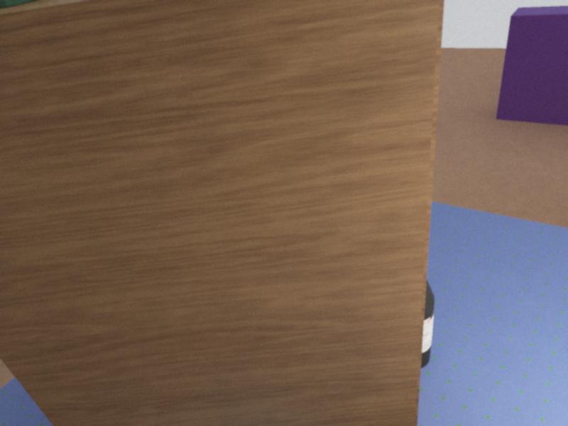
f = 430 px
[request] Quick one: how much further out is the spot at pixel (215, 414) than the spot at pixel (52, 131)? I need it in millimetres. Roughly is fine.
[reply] 213 millimetres behind.
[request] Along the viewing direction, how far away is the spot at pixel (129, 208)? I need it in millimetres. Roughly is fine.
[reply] Close to 371 millimetres.
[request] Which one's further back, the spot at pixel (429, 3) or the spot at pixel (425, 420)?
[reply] The spot at pixel (425, 420) is farther.
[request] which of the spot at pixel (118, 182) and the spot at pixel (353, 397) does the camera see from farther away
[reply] Probably the spot at pixel (353, 397).
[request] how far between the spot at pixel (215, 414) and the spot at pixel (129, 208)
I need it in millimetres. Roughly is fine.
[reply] Around 317 millimetres.
